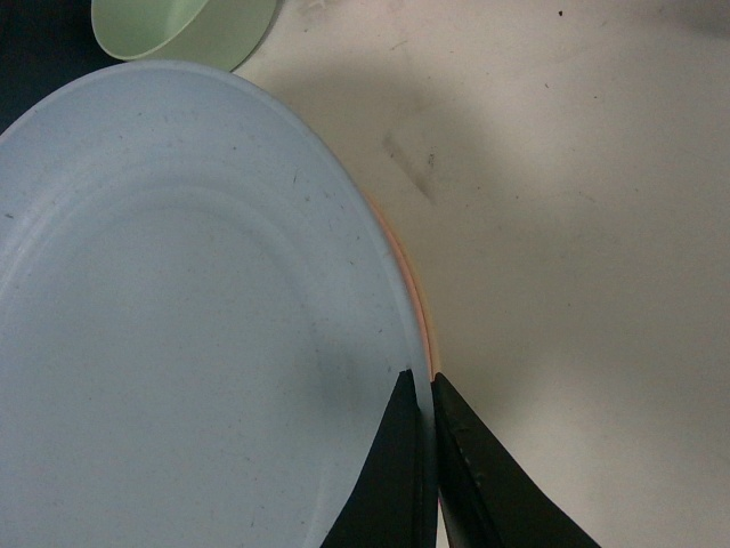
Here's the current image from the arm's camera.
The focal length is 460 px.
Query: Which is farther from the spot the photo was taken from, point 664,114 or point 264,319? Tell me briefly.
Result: It's point 664,114.
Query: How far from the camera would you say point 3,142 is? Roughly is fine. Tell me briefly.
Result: I'd estimate 7 inches.
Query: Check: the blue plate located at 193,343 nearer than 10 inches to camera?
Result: Yep
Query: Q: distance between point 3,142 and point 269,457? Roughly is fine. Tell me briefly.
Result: It's about 6 inches.
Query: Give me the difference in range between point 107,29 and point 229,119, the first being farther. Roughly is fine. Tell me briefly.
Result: Close to 5 inches.
